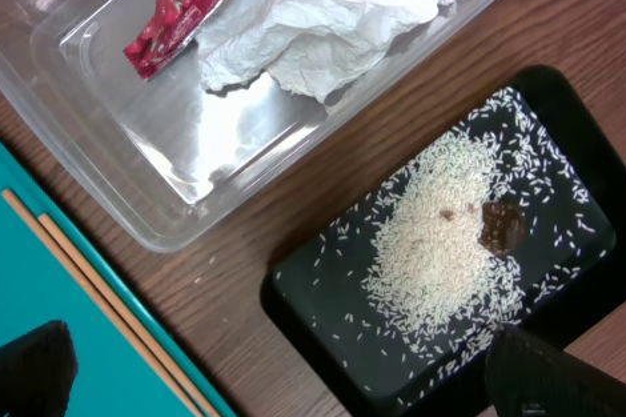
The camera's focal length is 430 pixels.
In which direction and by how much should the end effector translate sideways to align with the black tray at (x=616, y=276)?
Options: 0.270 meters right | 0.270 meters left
0.270 meters right
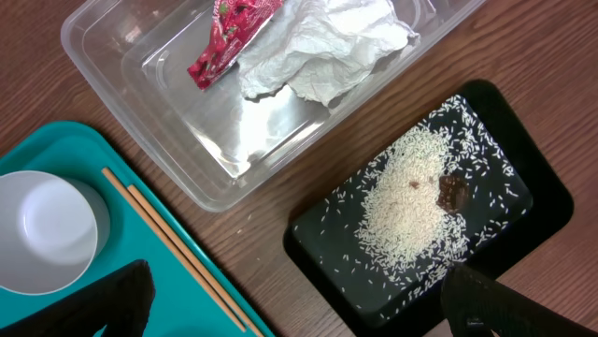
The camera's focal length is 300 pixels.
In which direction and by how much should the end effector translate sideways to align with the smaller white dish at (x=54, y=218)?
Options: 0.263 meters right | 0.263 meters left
0.263 meters left
